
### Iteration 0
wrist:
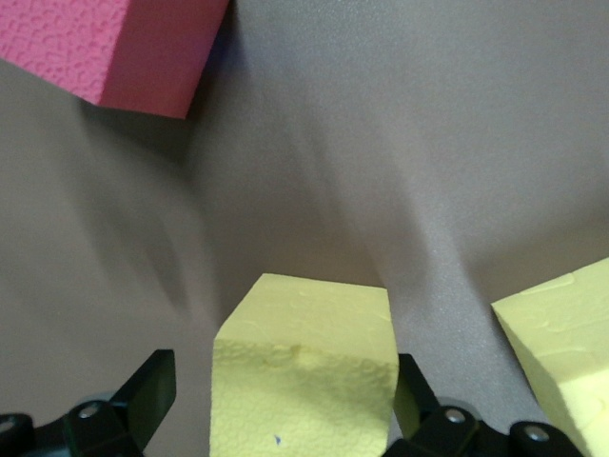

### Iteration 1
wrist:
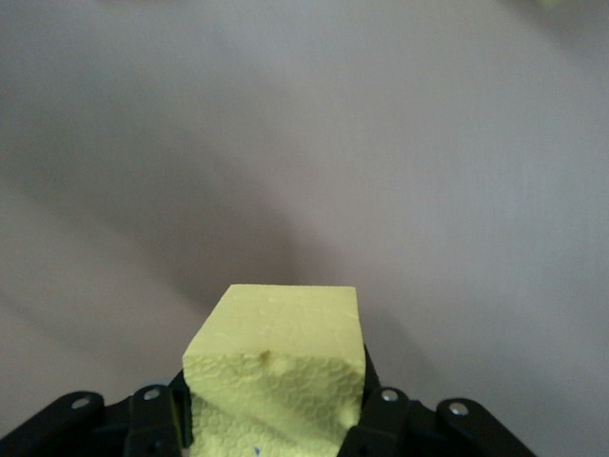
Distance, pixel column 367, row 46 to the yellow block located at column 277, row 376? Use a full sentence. The estimated distance from the yellow block located at column 277, row 376 to pixel column 367, row 46 is 7.1 inches.
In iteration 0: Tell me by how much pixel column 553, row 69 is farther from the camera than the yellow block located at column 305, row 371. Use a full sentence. The range offset of pixel column 553, row 69 beyond the yellow block located at column 305, row 371 is 1.1 inches.
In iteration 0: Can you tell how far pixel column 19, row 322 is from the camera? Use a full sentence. The distance between the camera and pixel column 19, row 322 comes out to 7.9 inches.
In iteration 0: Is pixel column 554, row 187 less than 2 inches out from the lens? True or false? false
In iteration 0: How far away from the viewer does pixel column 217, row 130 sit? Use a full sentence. In camera coordinates, pixel column 217, row 130 has a depth of 6.5 inches.
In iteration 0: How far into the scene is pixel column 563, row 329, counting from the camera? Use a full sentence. Pixel column 563, row 329 lies at roughly 5.1 inches from the camera.
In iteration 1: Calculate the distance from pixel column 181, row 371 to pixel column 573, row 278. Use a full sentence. Pixel column 181, row 371 and pixel column 573, row 278 sit about 8.8 inches from each other.
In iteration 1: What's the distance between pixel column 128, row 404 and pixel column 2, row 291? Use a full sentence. The 3D distance between pixel column 128, row 404 and pixel column 2, row 291 comes to 8.9 inches.
